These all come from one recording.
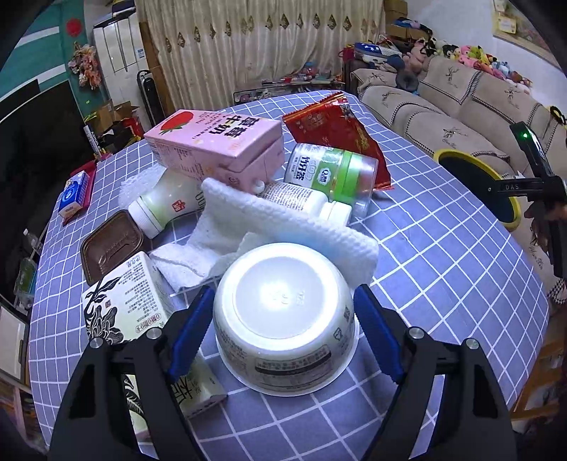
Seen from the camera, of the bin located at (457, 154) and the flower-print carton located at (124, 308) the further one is the bin.
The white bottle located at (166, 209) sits 17 cm from the camera.
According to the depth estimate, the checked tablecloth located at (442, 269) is 14 cm from the camera.
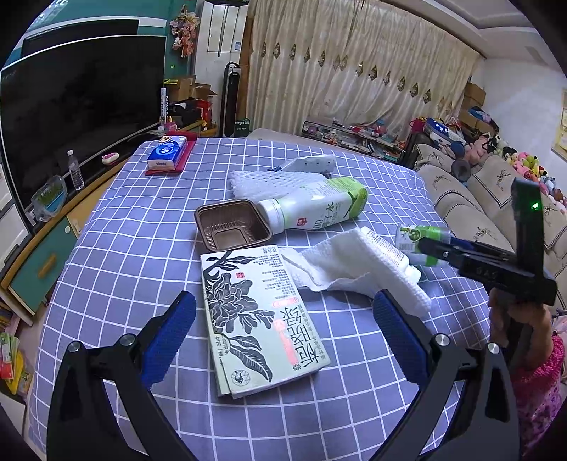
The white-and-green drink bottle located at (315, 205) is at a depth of 24 cm.
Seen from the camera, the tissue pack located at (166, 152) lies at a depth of 31 cm.
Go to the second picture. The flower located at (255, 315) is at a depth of 15 cm.
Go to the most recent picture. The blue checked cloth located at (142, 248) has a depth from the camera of 21 cm.
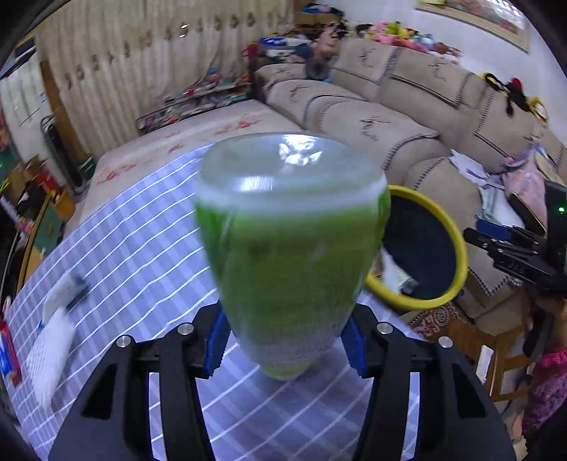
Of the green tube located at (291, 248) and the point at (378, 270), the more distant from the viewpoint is the point at (378, 270).
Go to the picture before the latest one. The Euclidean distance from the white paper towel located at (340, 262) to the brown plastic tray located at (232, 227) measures 13 cm.
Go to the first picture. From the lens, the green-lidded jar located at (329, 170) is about 16 cm away.
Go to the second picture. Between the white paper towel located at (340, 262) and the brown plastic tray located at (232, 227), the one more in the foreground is the white paper towel.
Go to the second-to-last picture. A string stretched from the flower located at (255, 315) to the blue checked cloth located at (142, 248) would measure 15 cm.
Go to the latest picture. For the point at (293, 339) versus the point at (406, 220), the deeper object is the point at (406, 220).
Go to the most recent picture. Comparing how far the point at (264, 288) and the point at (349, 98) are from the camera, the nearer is the point at (264, 288).
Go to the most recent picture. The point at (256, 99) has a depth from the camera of 200 cm.
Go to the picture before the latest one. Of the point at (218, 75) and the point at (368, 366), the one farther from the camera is the point at (218, 75).
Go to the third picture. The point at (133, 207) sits 25 cm from the camera.
